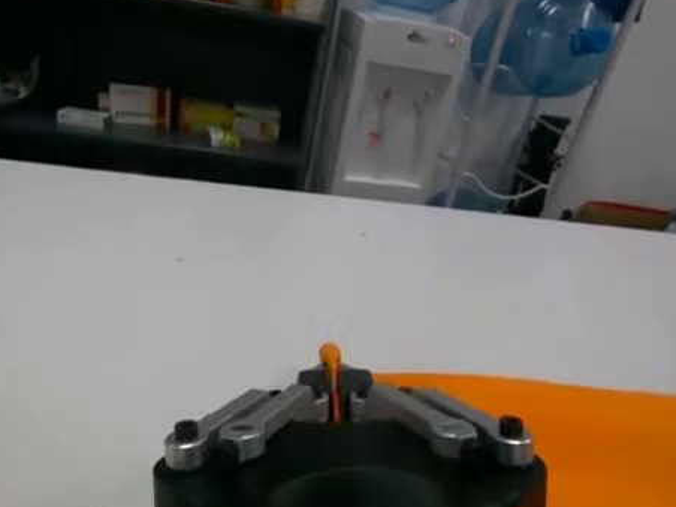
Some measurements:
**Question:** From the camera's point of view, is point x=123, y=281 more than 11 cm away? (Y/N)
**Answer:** Y.

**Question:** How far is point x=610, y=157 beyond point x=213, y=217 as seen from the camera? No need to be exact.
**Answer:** 162 cm.

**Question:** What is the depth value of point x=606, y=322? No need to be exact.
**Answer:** 32 cm.

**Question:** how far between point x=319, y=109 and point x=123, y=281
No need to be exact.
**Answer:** 136 cm.

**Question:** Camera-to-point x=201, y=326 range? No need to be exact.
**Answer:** 24 cm.

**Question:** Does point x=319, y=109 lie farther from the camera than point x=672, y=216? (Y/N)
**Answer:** N.

